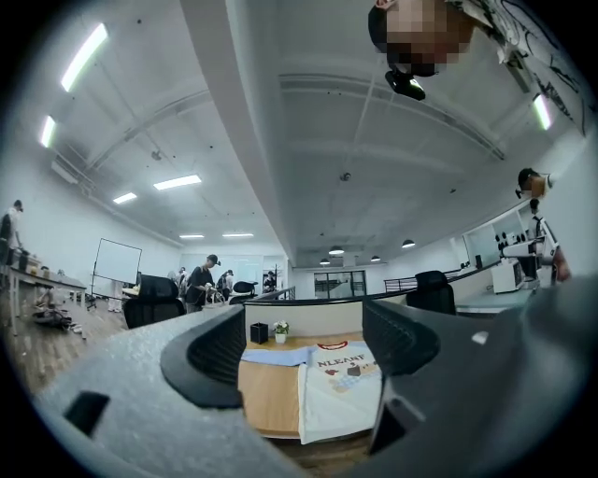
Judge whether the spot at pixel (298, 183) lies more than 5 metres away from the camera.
no

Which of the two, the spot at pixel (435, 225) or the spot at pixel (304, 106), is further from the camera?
It's the spot at pixel (435, 225).

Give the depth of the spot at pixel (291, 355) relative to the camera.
Estimated at 0.62 metres.

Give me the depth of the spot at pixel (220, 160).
2.64 metres from the camera.

